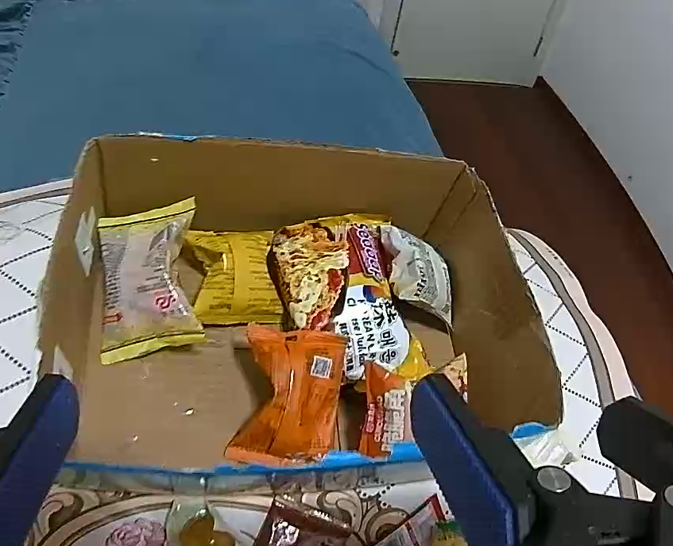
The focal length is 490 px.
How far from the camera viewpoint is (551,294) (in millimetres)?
507

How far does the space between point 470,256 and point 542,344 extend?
116 mm

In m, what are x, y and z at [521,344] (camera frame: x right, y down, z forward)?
(0.145, 0.056, 0.358)

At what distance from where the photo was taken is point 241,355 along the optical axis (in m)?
0.38

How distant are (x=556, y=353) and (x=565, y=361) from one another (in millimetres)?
13

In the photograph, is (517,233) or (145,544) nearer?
(145,544)

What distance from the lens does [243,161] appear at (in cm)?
38.0

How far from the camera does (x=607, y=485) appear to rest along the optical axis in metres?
0.39

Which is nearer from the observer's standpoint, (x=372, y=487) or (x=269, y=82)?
(x=372, y=487)

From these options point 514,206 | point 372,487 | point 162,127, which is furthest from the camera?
point 514,206

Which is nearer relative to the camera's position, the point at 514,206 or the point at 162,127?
the point at 162,127

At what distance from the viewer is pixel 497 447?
3.57 inches

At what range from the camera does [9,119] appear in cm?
90.2

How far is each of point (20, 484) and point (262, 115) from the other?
1046mm

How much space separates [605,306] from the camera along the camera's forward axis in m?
1.49

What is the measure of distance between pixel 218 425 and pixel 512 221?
1.48 meters

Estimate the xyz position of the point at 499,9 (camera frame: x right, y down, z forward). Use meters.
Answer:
(0.730, -1.064, 1.750)

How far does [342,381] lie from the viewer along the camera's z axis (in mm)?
370

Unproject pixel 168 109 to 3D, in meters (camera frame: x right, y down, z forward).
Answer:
(-0.366, -0.365, 1.000)

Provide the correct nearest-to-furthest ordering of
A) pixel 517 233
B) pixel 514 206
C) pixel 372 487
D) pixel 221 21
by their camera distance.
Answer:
pixel 372 487 < pixel 517 233 < pixel 221 21 < pixel 514 206

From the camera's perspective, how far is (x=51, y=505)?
0.27 m

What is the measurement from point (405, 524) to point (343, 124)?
34.87 inches

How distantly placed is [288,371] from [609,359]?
35.3 cm
